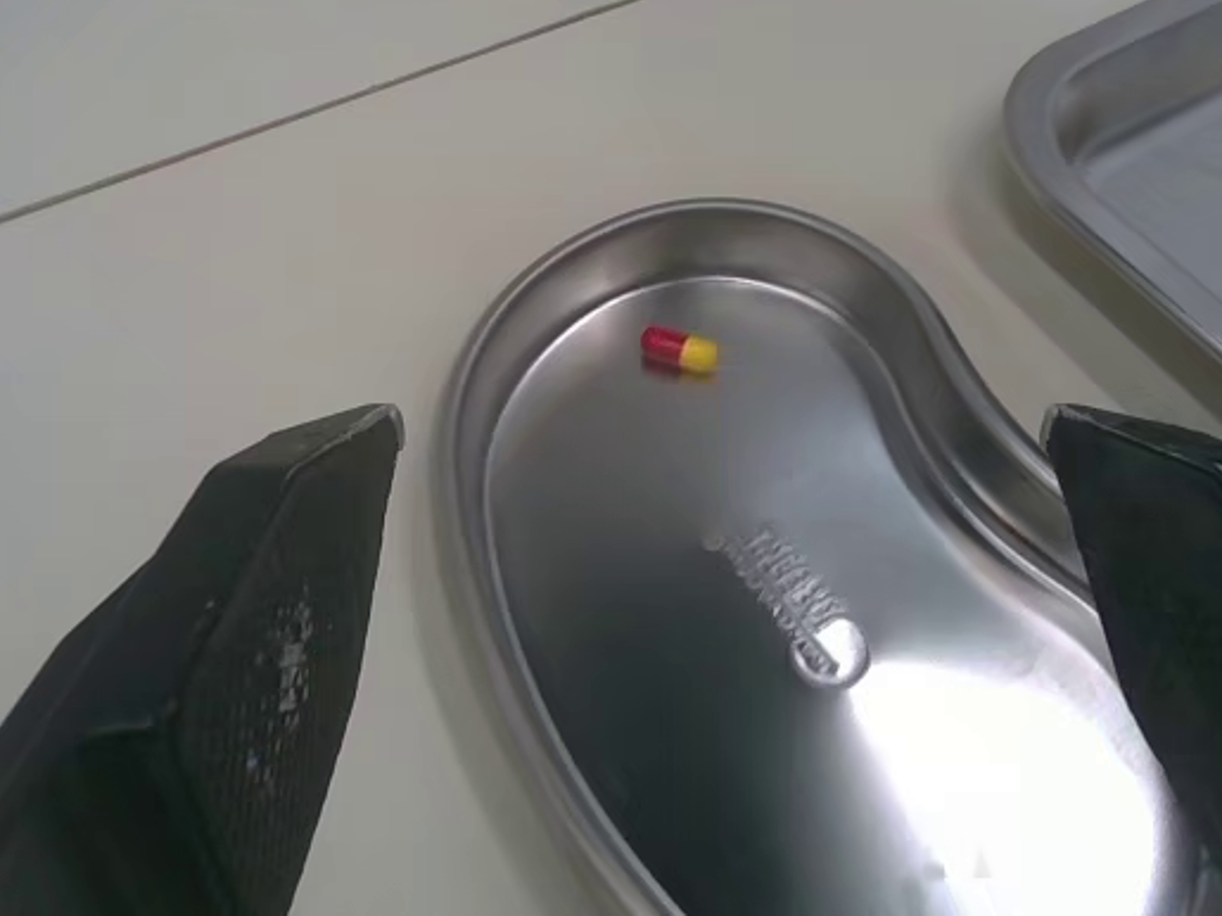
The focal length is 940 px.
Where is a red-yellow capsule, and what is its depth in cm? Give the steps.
Position in the image: (679, 352)
Endpoints: (641, 341), (716, 360)
Size in the image = sqrt((716 - 641)^2 + (360 - 341)^2) = 77 px
True size: about 1.8 cm
Depth = focal length * true size / size in the image = 940 * 1.8 / 77 = 22.0 cm
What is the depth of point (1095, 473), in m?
0.092
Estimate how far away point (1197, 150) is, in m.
0.258
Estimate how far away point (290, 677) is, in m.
0.070
